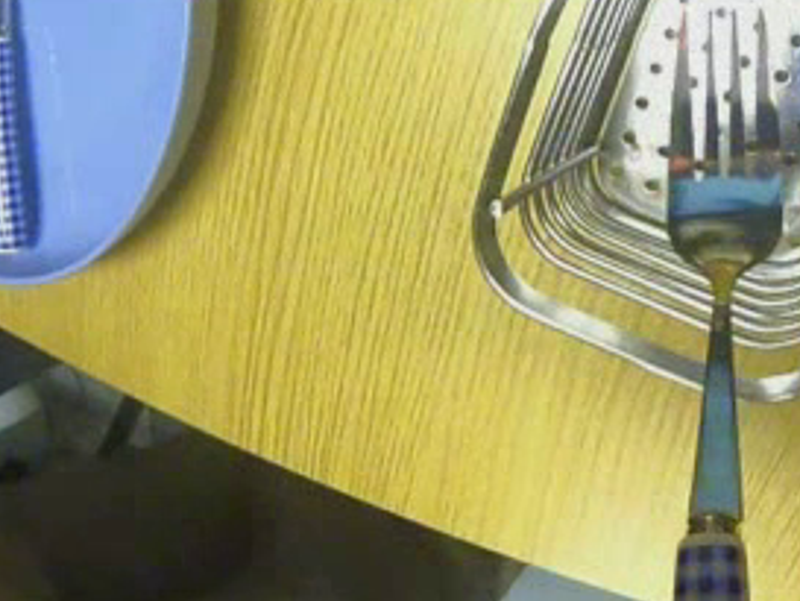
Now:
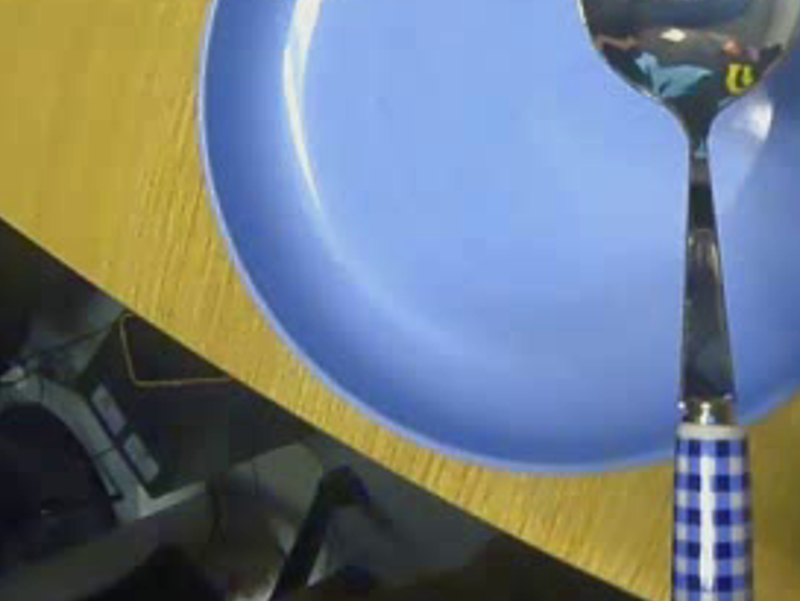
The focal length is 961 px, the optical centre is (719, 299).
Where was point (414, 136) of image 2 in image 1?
out of view
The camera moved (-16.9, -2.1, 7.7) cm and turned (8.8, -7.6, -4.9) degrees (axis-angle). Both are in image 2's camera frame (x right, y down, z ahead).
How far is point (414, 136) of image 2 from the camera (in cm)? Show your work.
Same point in image 1: out of view, so can't triangulate
Depth ≈ 25.3 cm
